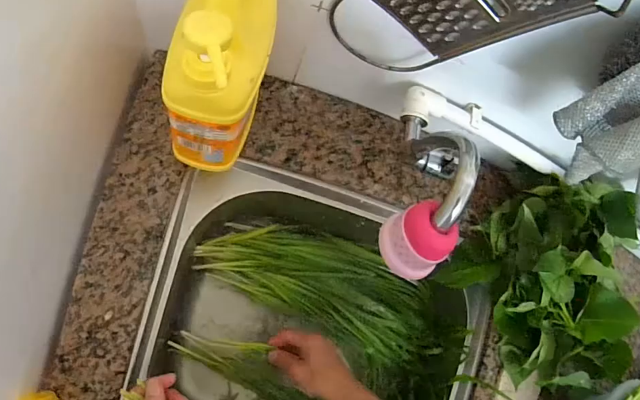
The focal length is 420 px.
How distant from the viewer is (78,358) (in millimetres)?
350

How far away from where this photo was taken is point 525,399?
48.0 cm

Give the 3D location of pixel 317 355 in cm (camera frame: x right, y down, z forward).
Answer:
(0.2, 17.6, 45.9)

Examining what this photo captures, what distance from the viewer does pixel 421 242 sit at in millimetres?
274

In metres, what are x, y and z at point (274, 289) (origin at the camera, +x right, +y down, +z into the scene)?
(-0.061, 0.123, 0.564)

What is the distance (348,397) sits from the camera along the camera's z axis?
0.41 m

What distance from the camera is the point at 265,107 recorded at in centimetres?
48.0

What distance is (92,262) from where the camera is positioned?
0.38 m

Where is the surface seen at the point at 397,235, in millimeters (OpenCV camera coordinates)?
(55, 23, 293)

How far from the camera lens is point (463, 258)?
514 millimetres

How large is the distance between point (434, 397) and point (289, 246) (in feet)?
0.96

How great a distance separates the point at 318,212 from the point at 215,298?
0.19 meters

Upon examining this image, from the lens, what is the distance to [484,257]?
1.687 ft

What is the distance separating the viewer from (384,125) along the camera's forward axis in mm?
519
